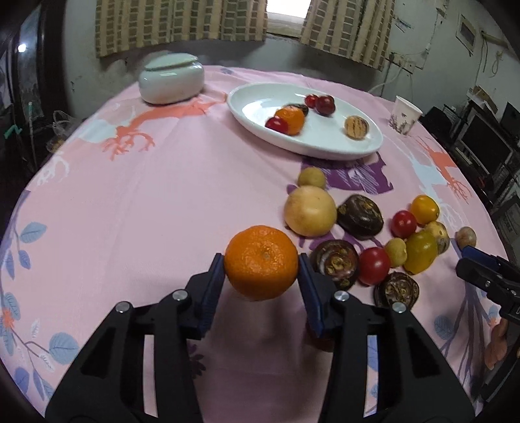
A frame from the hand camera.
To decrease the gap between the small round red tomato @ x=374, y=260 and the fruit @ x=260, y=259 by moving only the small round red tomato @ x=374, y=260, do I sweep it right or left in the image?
left
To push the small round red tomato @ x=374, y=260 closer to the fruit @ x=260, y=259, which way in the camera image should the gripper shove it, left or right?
left
